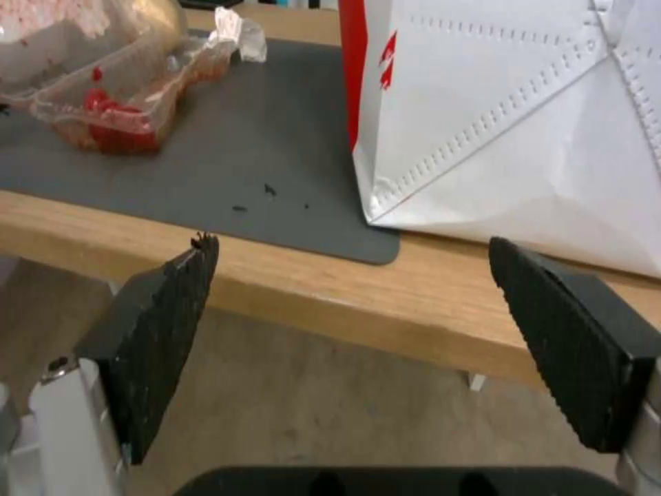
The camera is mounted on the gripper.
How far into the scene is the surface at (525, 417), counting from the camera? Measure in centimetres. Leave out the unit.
103.0

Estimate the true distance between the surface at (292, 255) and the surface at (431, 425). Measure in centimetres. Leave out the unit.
93.5

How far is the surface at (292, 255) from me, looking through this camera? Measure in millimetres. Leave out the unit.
212

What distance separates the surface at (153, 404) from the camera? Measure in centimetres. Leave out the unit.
8.4

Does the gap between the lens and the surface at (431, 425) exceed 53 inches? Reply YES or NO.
NO.

